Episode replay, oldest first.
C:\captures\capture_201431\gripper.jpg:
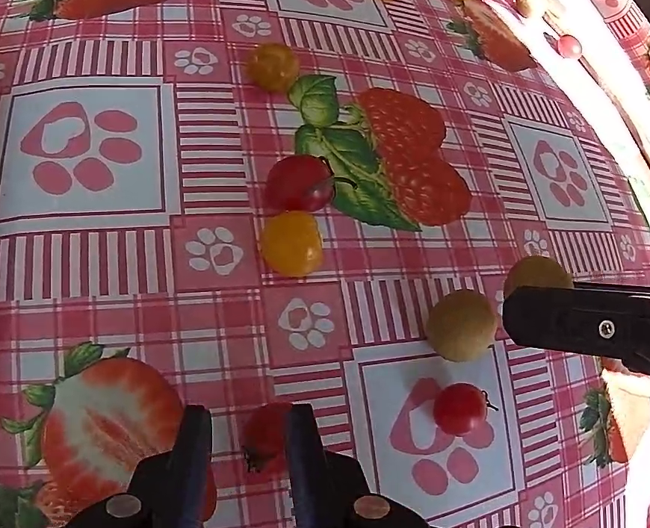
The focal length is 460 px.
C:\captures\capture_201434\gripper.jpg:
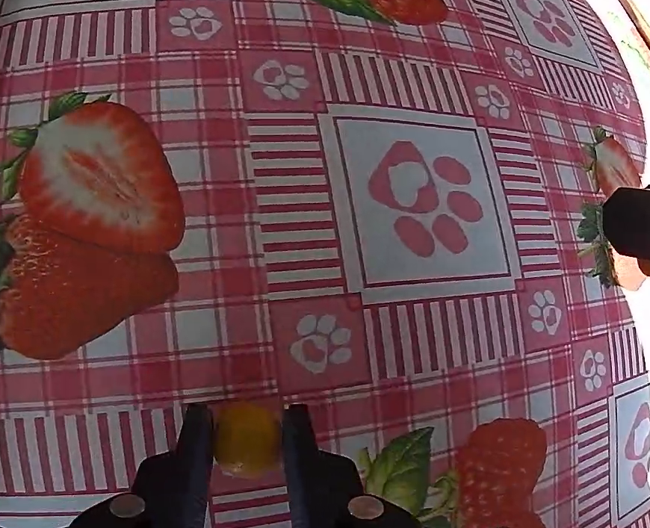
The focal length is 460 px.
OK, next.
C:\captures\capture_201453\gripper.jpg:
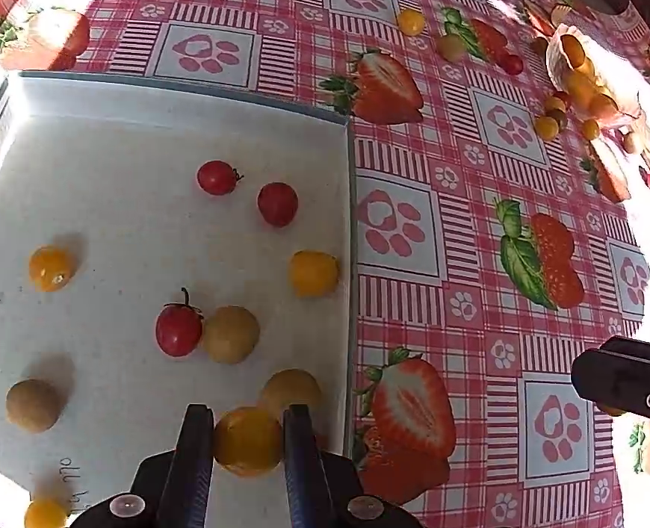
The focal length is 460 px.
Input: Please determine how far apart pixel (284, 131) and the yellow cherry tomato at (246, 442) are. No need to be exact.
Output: 20 centimetres.
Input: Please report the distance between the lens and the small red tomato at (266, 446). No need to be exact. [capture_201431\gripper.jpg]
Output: 14 centimetres.
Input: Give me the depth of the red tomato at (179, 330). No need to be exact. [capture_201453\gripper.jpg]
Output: 20 centimetres.
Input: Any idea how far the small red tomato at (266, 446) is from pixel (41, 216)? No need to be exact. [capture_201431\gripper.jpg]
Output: 11 centimetres.
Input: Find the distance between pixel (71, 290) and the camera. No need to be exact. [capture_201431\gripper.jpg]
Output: 13 centimetres.
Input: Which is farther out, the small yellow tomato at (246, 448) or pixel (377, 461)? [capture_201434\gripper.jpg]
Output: Pixel (377, 461).
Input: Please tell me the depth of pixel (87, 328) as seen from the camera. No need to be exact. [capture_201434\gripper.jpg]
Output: 12 centimetres.
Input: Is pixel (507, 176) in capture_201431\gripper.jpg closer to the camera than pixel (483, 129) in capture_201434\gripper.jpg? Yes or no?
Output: No.
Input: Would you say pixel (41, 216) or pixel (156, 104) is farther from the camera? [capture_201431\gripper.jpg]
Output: Pixel (156, 104).
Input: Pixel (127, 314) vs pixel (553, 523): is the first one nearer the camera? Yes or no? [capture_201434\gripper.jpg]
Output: Yes.
